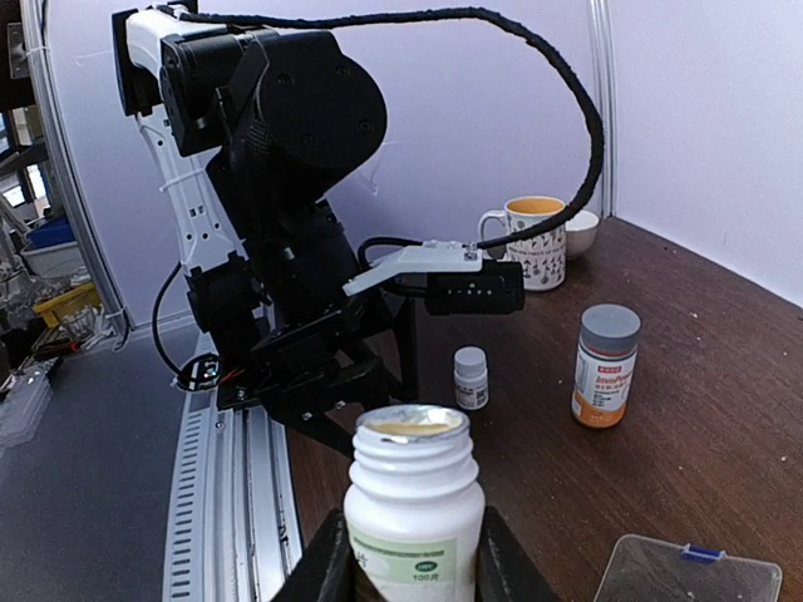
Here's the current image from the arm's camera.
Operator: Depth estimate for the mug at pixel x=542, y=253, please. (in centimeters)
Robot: 56.2 cm
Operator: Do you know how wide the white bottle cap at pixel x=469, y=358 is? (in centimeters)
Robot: 2.9 cm
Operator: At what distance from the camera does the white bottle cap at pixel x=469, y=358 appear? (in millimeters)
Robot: 396 mm
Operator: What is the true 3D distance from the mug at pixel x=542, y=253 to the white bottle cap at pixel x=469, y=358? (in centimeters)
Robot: 23.9 cm
